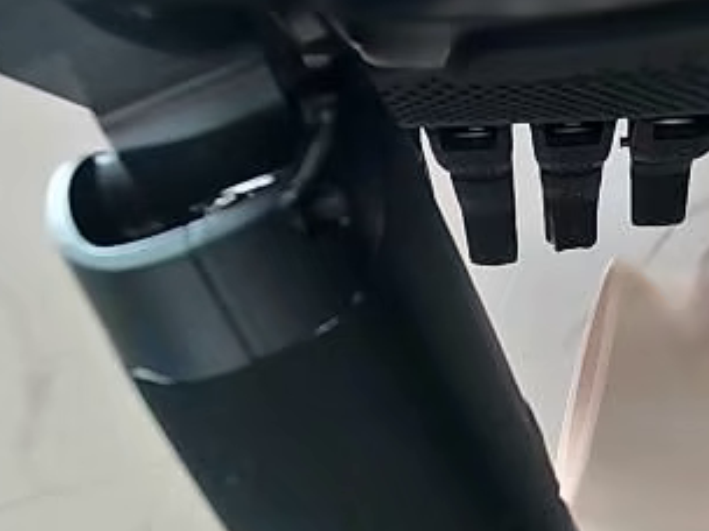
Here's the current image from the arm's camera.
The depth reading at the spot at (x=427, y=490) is 7.1 cm.
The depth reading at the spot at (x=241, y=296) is 6.3 cm.
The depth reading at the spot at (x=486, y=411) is 7.2 cm.
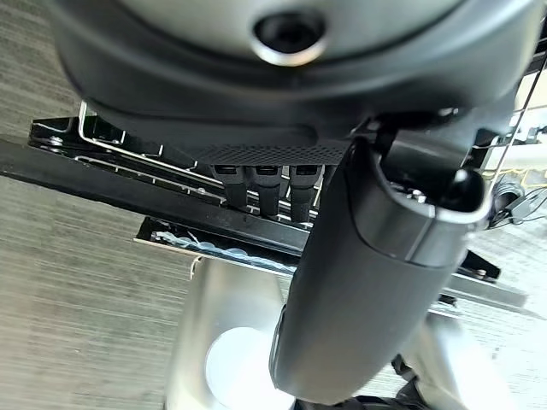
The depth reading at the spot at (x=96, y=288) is 75.4 cm.
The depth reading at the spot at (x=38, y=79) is 58.4 cm.
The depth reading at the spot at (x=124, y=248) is 73.8 cm.
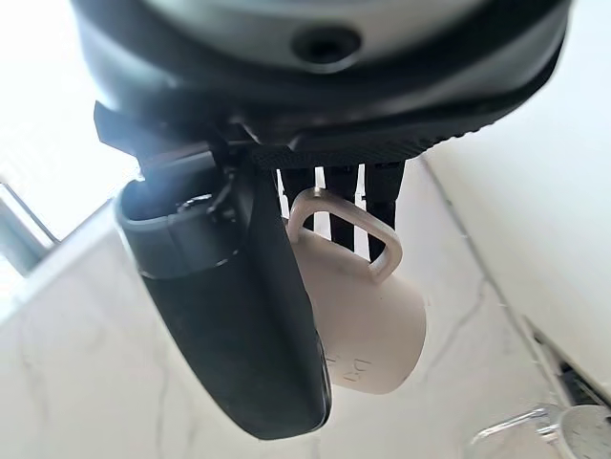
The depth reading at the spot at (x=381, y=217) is 14.8 cm.
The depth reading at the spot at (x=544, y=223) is 32.7 cm.
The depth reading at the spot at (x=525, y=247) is 40.4 cm.
